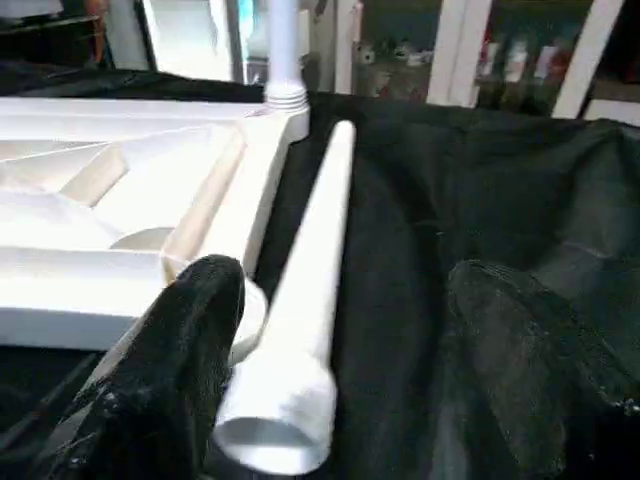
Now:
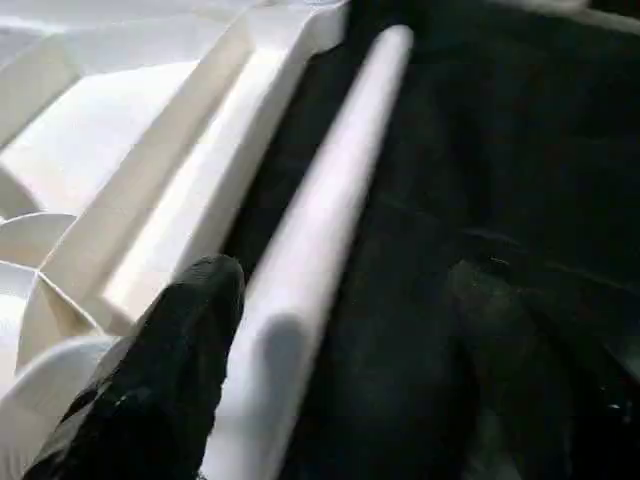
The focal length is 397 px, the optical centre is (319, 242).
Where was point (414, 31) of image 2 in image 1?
[355, 123]
